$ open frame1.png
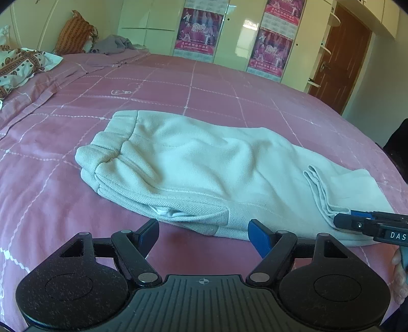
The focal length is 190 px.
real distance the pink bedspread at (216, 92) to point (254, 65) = 1.475 meters
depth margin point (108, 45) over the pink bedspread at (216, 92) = 0.265 meters
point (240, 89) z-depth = 0.666 meters
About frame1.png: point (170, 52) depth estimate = 1.556 meters
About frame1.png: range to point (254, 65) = 1.671 meters
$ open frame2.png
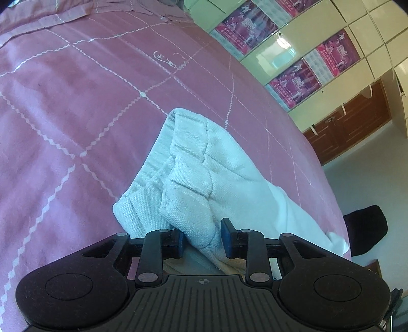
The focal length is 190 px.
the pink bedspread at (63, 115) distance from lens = 0.135 meters
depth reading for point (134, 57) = 0.275 meters
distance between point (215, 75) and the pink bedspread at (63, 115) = 0.447 meters
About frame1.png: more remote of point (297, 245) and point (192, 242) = point (192, 242)
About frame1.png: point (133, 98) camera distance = 0.434 meters
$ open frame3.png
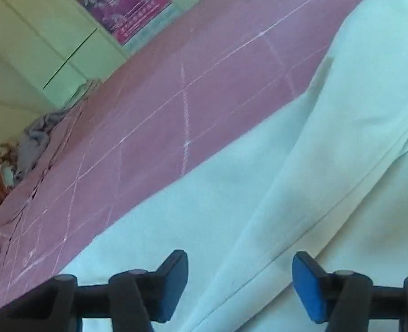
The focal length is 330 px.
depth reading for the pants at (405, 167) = 0.196 meters
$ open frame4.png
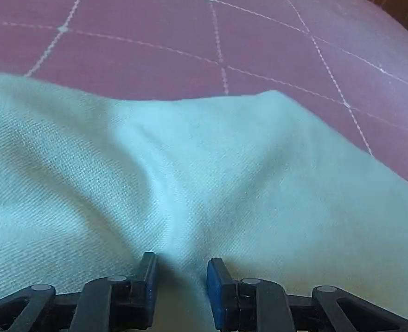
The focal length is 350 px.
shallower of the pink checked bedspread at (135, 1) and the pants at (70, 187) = the pants
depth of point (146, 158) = 0.176 meters
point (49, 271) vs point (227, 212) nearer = point (49, 271)
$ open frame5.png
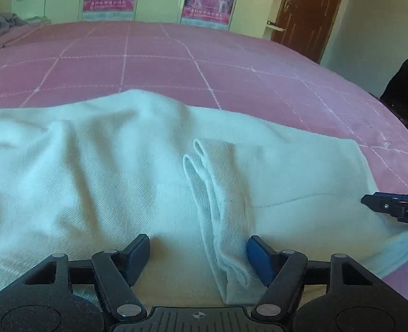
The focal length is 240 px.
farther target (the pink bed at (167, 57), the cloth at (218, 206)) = the pink bed
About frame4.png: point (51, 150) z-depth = 0.151 meters
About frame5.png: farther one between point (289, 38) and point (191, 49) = point (289, 38)
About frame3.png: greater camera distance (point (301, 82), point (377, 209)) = point (301, 82)
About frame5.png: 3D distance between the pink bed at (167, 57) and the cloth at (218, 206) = 0.446 meters
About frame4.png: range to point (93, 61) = 0.260 meters
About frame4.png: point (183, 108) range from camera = 0.215 meters
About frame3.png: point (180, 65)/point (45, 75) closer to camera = point (180, 65)
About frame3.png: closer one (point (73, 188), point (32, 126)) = point (73, 188)
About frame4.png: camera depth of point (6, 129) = 0.142 meters
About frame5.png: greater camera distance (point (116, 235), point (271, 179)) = point (271, 179)
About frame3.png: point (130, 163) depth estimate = 0.575 meters
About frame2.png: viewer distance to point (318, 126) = 2.359 meters
